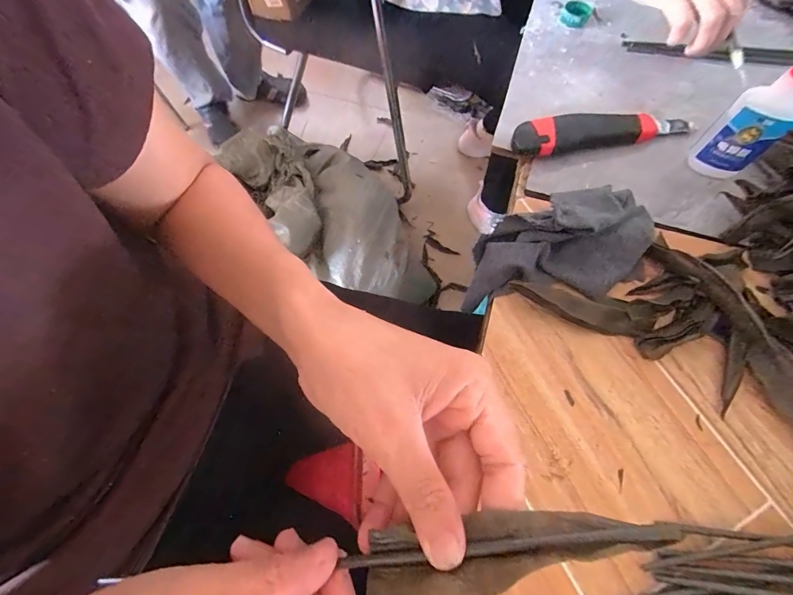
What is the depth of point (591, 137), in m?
0.353
